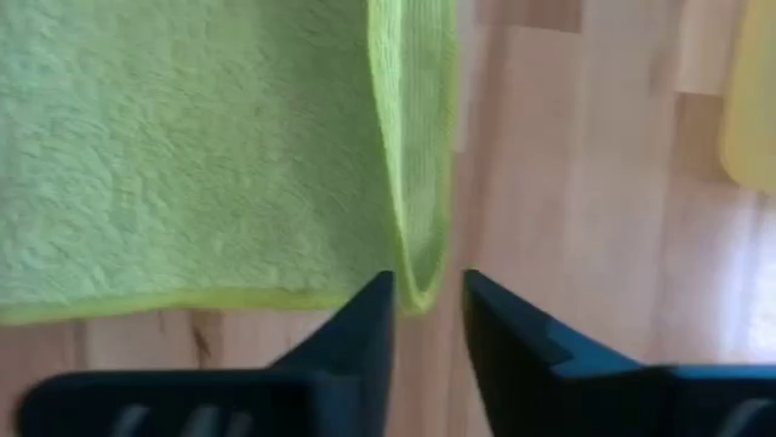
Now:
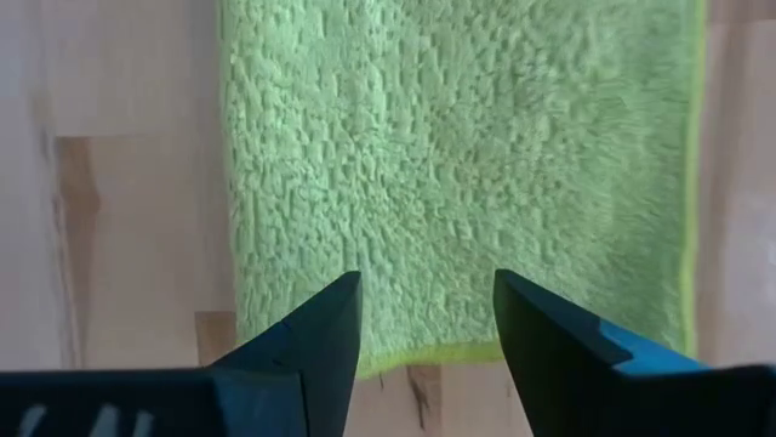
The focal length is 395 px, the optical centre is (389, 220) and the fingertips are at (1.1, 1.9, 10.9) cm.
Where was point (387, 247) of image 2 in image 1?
[163, 188]
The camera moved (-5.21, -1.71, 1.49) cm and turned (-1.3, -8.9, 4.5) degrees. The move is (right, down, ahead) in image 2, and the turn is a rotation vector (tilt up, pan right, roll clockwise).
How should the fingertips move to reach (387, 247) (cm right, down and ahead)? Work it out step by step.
Same point in image 1: (163, 188)
Lens distortion: small
Corrected for the turn = (163, 188) rotated by (1.3, 8.9, -4.5) degrees = (236, 196)
Shift in x = 236 - 387 = -151 px
Pixels from centre = 236 - 389 = -153 px
Depth = (focal length * move right - pixels from centre * move ahead) / shift = (395 * (-5.21) - (-153) * 1.49) / (-151) = (-2057.95 - (-227.97)) / (-151) = -1829.98 / (-151) = 12.1 cm
Right of the camera = (x - centre x) * depth / focal length = (387 - 389) * 12.1 / 395 = -0.1 cm
Down from the camera = (y - centre y) * depth / focal length = (247 - 220) * 12.1 / 395 = 0.8 cm
From the fingertips = (right, down, depth) - fingertips = (-0.1, 0.8, 12.1) - (1.1, 1.9, 10.9) = (-1.2, -1.1, 1.2) cm
Would the fingertips close on that exact spot? maybe
